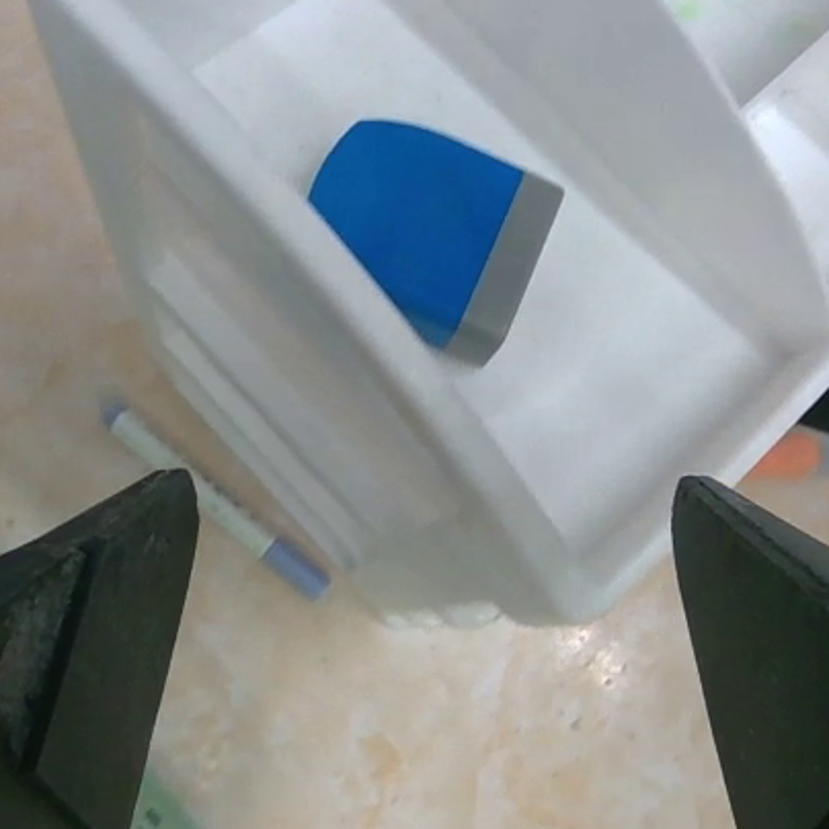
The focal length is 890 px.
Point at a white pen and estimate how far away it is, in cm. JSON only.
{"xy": [269, 548], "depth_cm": 38.5}
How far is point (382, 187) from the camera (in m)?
0.198
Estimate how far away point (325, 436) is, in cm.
23.2
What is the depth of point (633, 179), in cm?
21.7
